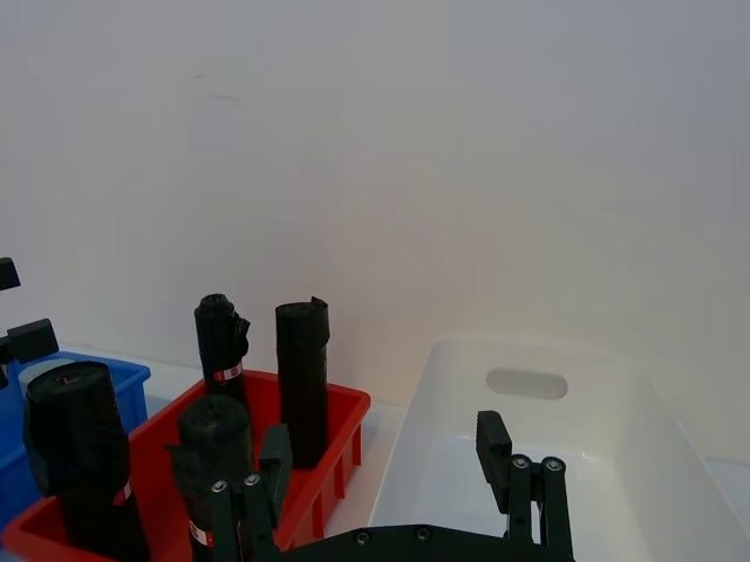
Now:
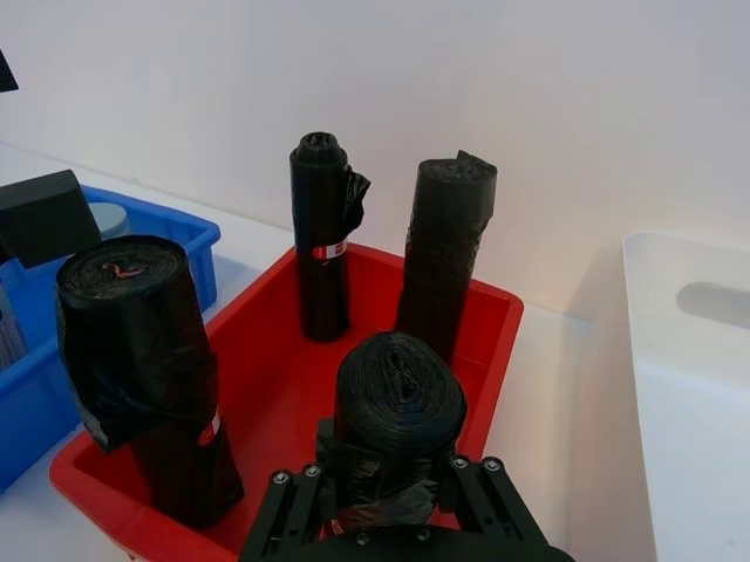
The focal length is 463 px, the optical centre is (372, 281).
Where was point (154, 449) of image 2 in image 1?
[80, 508]
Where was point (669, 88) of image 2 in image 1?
[443, 245]
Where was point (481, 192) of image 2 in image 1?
[315, 320]
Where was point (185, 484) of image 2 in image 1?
[102, 542]
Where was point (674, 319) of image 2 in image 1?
[489, 398]
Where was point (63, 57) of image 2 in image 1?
[37, 257]
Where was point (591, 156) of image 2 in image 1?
[412, 291]
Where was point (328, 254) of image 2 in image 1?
[226, 376]
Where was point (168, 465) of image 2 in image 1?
[89, 524]
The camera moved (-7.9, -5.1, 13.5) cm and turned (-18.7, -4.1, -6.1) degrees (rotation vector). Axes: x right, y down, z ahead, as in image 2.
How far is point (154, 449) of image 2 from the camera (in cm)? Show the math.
Match in image 1: (80, 508)
Lens distortion: small
Corrected for the turn = (80, 508) rotated by (18.7, 4.1, 6.1) degrees = (134, 311)
Shift in y = 311 - 449 = -138 px
Pixels from centre = 311 - 281 = 30 px
Depth = (focal length * move down - pixels from centre * move ahead) / shift = (463 * (-5.1) - 30 * 13.5) / (-138) = (-2361.3 - 405) / (-138) = -2766.3 / (-138) = 20.0 cm
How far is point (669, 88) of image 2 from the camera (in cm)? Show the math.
Match in image 1: (443, 245)
Lens distortion: small
Corrected for the turn = (443, 245) rotated by (18.7, 4.1, 6.1) degrees = (497, 92)
Shift in x = 497 - 669 = -172 px
Pixels from centre = 497 - 372 = 125 px
Depth = (focal length * move right - pixels from centre * move ahead) / shift = (463 * (-7.9) - 125 * 13.5) / (-172) = (-3657.7 - 1687.5) / (-172) = -5345.2 / (-172) = 31.1 cm
